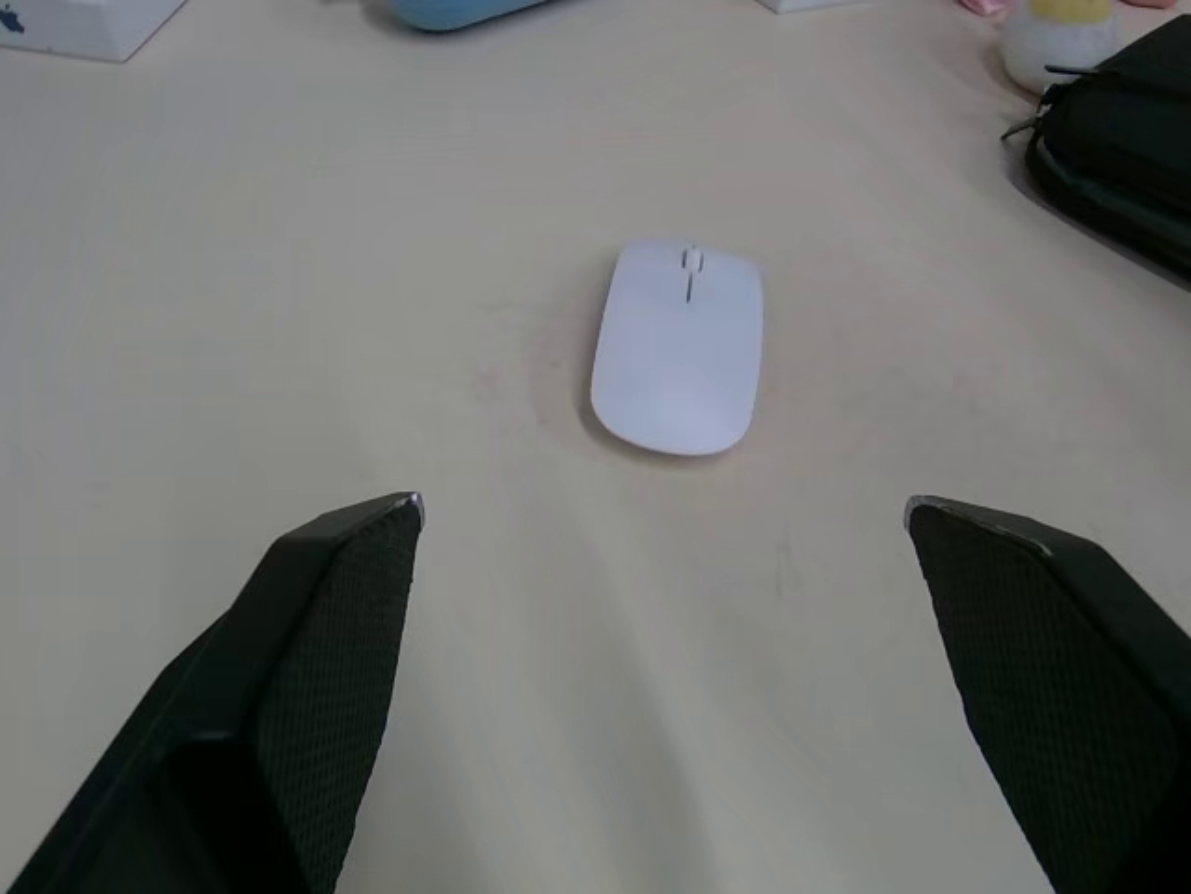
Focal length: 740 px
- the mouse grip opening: 5.6 centimeters.
